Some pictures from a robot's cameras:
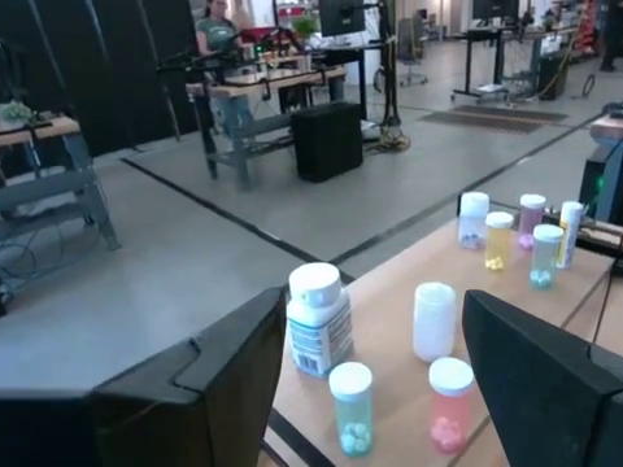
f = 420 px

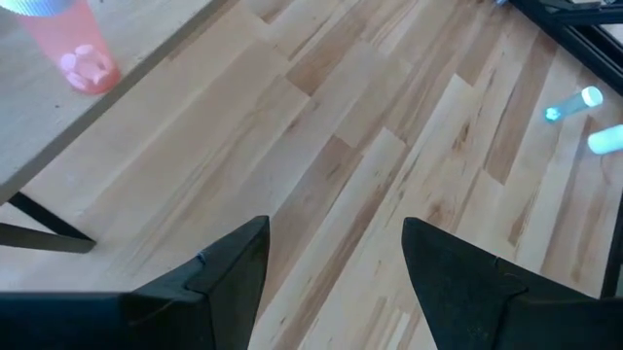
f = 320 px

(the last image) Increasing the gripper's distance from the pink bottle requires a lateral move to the right.
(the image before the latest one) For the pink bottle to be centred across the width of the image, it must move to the left.
